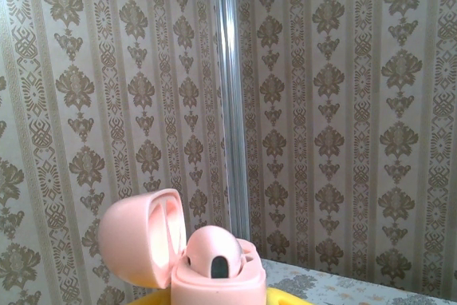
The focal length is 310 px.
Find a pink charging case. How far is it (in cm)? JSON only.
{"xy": [214, 273], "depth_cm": 6.1}
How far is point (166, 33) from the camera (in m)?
0.67
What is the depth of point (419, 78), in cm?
58.2
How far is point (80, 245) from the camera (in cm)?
55.5
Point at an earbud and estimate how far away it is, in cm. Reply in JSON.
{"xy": [214, 255], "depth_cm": 6.2}
